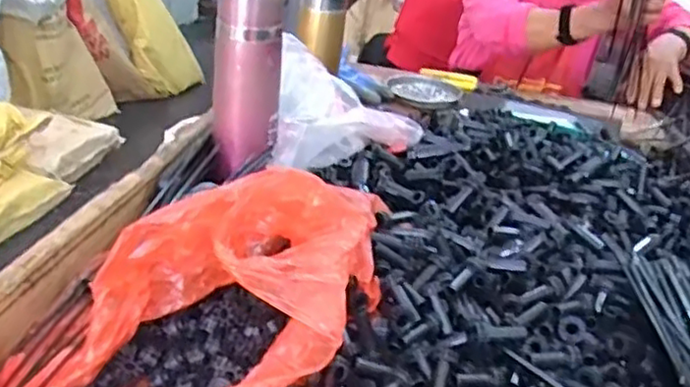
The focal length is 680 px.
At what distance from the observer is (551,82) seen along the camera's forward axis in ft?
4.869

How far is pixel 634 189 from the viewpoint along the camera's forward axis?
70.3cm

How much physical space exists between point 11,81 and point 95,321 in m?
2.266

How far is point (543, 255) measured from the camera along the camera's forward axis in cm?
57.0

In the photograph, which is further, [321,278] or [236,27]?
[236,27]

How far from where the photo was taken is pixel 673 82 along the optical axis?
3.918ft

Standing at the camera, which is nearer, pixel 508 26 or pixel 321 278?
pixel 321 278

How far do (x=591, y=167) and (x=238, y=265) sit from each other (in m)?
0.440

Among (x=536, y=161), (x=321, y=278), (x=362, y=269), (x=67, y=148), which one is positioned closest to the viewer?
(x=321, y=278)

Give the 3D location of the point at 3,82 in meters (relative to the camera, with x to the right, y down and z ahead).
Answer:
(-1.157, -0.378, 2.295)

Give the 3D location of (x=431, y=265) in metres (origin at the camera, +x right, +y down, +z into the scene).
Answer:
(0.066, 0.055, 0.518)

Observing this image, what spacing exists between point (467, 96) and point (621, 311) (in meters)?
0.648

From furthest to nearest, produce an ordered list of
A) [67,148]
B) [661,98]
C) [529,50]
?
[67,148], [529,50], [661,98]

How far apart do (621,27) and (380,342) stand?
2.744 ft

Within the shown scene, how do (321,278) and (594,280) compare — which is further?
(594,280)

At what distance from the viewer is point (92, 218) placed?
1.728 ft

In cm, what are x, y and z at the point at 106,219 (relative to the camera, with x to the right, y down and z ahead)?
(-19.3, 2.1, 54.8)

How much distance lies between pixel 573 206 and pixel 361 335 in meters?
0.322

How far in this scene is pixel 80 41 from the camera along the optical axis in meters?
2.586

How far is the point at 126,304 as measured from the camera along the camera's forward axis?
45.4cm

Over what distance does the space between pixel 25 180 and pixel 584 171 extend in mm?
1855

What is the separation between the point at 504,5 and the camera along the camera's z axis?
1.228 meters

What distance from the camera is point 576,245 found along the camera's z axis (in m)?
0.587
